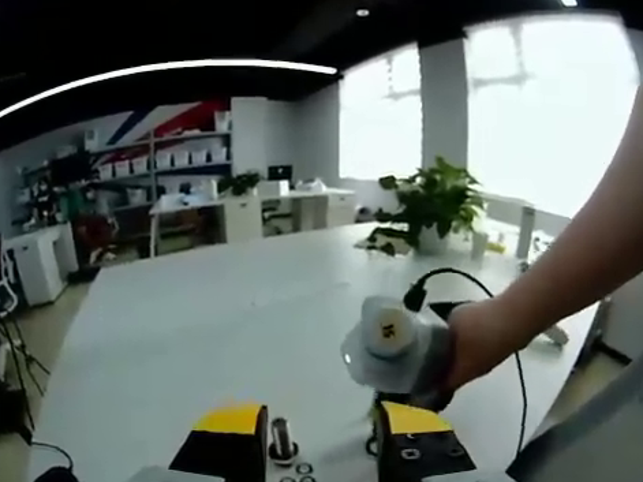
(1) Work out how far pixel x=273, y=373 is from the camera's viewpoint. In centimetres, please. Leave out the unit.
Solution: 41.7
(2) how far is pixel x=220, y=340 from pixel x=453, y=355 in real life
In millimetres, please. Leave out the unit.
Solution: 434
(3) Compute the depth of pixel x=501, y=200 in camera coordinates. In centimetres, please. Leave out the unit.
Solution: 224.7
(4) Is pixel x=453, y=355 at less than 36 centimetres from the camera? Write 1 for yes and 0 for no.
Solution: 1
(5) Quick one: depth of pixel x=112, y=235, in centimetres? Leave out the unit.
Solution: 380.2
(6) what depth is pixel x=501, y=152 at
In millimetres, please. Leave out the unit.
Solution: 2203
